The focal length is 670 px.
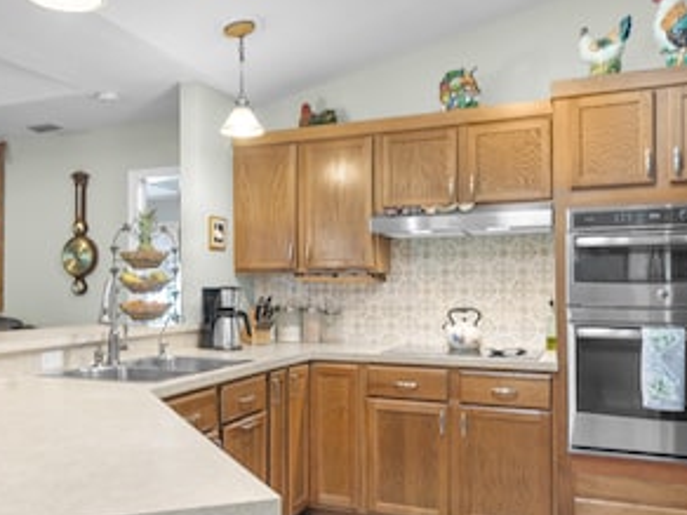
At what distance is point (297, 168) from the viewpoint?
12.6 ft

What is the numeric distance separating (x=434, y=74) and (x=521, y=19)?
53cm

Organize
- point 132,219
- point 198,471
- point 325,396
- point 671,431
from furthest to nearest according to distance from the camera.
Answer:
1. point 132,219
2. point 325,396
3. point 671,431
4. point 198,471

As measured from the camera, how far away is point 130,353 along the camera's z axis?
3.07 m

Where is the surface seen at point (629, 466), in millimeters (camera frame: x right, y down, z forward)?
(1197, 897, 2993)

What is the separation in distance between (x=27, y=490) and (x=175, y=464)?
0.28 metres

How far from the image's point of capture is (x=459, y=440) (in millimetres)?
3228

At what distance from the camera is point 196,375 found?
2591 millimetres

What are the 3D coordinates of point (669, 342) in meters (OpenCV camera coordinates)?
(1.31, 0.35, 2.89)

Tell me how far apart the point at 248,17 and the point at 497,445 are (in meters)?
2.28

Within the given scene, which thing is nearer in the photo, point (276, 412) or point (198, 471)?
point (198, 471)

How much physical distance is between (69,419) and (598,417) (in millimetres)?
2267

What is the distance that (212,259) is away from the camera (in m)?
3.80

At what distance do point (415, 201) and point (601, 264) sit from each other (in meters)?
0.97

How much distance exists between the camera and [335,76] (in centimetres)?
410

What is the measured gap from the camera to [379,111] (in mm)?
4045

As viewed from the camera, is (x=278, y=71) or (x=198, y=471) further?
(x=278, y=71)

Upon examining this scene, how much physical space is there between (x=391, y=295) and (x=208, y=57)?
1.68m

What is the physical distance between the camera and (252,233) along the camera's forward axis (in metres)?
3.91

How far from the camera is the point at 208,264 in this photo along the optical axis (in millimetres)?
3757

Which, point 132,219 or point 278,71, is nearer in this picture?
point 278,71

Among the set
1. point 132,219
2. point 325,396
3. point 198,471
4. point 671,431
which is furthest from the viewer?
point 132,219

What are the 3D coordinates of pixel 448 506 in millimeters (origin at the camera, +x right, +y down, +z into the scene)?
(480, 1191, 3239)
